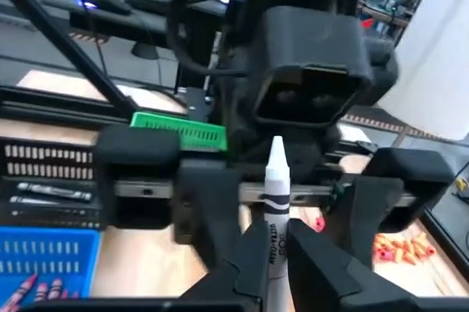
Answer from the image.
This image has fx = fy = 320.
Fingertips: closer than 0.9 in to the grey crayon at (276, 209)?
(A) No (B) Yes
B
